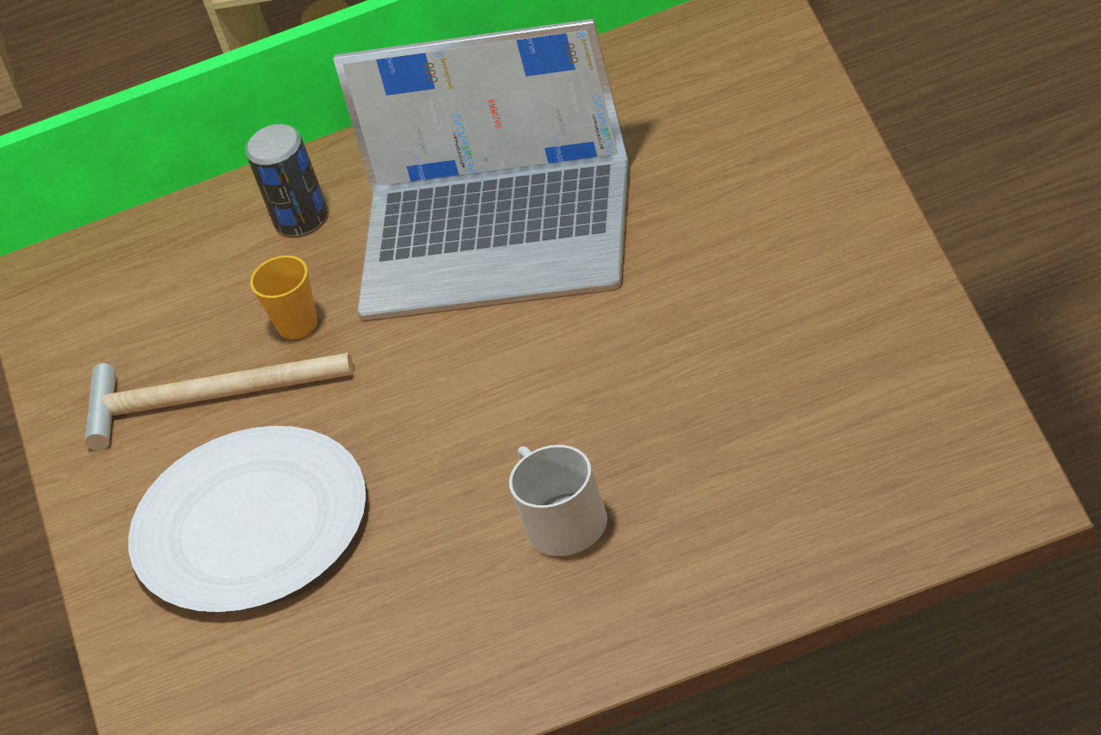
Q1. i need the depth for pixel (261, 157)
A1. 14.9 ft

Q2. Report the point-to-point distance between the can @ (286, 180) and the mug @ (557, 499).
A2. 1.9 ft

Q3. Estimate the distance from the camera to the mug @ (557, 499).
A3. 13.8 ft

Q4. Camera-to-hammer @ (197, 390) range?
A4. 14.6 ft

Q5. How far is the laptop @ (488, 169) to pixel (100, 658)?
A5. 2.5 ft

